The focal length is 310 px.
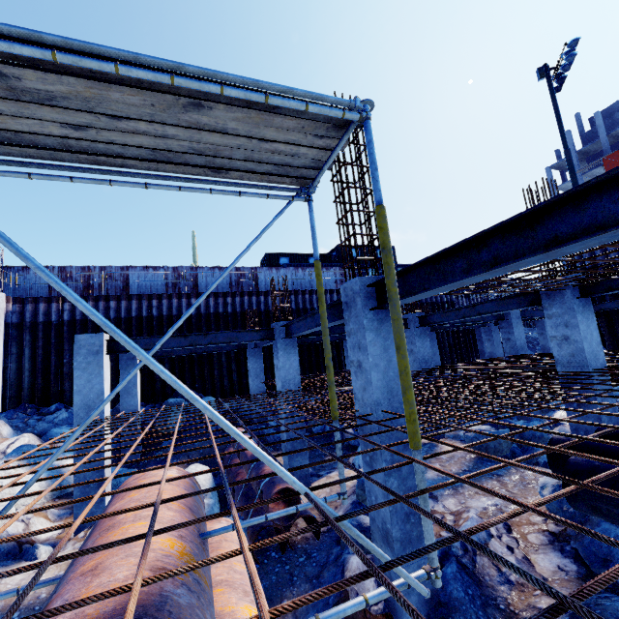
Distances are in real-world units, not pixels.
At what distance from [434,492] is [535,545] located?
2.11 metres

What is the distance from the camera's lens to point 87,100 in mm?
2539

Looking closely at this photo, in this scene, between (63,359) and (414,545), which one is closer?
(414,545)

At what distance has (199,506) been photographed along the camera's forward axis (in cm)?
382

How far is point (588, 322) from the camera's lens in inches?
254

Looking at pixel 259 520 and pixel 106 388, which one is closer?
pixel 259 520

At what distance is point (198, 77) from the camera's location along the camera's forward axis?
2475 mm

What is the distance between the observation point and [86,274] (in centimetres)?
1831

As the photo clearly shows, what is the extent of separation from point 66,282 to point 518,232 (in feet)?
65.2

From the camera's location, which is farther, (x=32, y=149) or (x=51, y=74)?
(x=32, y=149)

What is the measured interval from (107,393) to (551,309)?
10.7 metres

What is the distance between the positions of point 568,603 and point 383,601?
4.71m

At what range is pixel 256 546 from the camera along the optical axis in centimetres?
157

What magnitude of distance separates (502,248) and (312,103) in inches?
82.8

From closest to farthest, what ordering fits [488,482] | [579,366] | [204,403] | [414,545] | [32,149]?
[204,403] < [32,149] < [414,545] < [579,366] < [488,482]

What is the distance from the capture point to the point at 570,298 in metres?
6.45

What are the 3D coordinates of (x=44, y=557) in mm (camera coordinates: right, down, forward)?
(-5081, 4766, 5945)

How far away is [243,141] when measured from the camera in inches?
126

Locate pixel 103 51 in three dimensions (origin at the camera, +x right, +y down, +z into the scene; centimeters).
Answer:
(-141, -177, 212)

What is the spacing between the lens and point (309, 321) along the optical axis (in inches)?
290

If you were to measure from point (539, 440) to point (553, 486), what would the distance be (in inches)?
158

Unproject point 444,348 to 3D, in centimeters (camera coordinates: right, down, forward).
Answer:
(1033, 300, 2369)

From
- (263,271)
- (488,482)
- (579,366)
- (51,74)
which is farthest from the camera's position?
(263,271)
